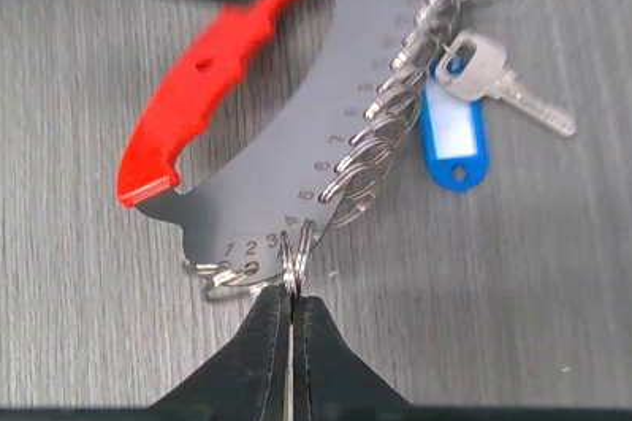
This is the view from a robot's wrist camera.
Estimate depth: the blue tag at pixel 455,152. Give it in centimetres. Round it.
Somewhere near 22 cm.

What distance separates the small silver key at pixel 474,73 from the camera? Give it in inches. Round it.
Estimated at 9 in.

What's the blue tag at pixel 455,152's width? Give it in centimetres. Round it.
Around 2 cm, I'd say.

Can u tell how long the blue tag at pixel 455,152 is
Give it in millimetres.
I'd guess 36 mm.

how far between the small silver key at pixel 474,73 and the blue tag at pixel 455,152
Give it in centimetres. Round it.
Roughly 3 cm in a straight line.

